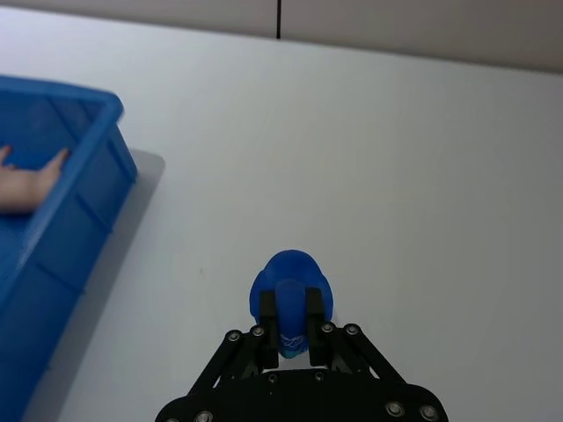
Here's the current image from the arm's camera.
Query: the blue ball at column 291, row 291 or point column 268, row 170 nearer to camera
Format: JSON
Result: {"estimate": "blue ball at column 291, row 291"}
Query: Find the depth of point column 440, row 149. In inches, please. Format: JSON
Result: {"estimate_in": 12.0}
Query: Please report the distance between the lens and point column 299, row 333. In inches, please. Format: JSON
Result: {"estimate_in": 6.3}
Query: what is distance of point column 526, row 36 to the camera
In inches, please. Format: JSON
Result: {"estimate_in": 13.8}
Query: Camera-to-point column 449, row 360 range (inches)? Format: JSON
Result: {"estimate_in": 8.3}
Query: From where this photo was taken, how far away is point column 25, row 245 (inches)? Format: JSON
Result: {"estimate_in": 6.8}
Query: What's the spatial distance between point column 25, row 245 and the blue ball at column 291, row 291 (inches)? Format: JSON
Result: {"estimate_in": 5.4}
